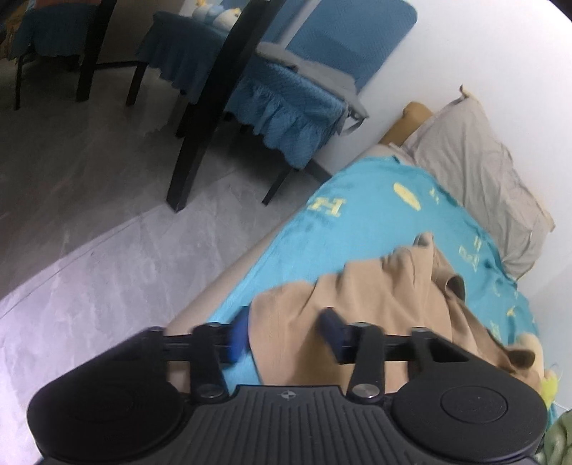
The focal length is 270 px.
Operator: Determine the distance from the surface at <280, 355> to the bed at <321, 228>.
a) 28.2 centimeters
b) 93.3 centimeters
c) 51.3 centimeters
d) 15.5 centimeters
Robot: d
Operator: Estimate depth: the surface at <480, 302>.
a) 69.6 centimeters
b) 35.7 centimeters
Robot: b
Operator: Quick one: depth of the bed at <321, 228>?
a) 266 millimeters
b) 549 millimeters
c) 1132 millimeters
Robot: a
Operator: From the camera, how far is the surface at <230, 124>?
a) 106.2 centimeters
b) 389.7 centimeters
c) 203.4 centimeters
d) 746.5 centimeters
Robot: a
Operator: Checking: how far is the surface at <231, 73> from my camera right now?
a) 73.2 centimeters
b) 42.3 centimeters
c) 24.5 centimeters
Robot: b
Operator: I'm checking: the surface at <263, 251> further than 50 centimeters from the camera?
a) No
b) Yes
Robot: a
